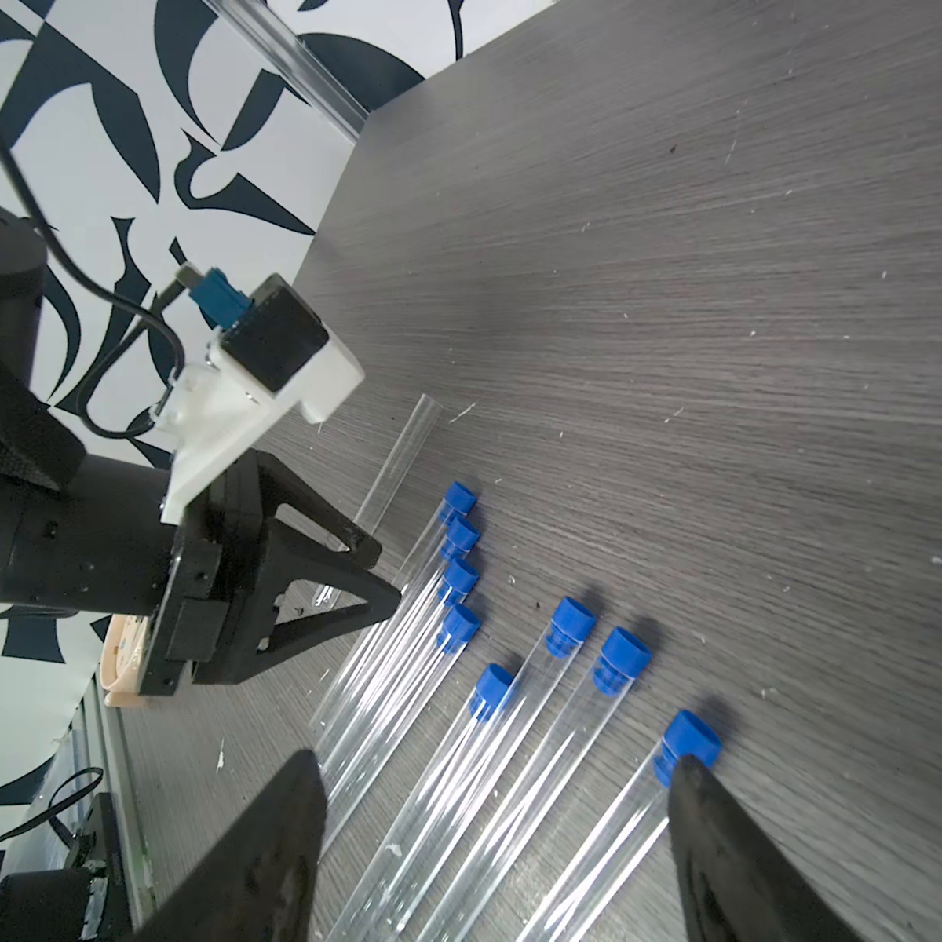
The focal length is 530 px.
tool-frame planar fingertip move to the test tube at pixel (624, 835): 38 millimeters to the right, 97 millimeters down
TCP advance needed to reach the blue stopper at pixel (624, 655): 82 millimeters
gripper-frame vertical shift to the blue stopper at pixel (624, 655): 52 millimeters down
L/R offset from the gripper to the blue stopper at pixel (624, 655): 40 millimeters to the right
